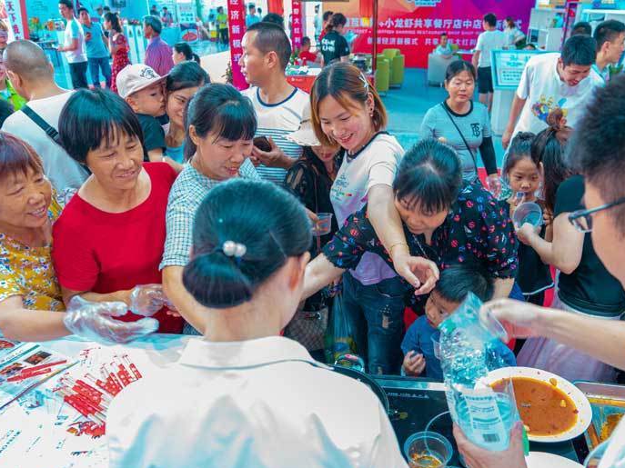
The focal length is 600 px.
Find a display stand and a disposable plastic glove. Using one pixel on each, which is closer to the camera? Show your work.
Display stand: pixel (506, 83), depth ≈ 402.9 cm
Disposable plastic glove: pixel (104, 322), depth ≈ 123.7 cm
Compare the depths: 123.7 < 402.9
Answer: disposable plastic glove
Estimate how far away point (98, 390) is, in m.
1.282
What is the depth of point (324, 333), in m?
1.893
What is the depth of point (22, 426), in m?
1.188
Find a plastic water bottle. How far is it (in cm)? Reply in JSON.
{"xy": [466, 373], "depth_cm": 122.0}
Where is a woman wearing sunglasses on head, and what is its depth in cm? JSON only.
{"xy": [569, 262], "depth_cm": 156.0}
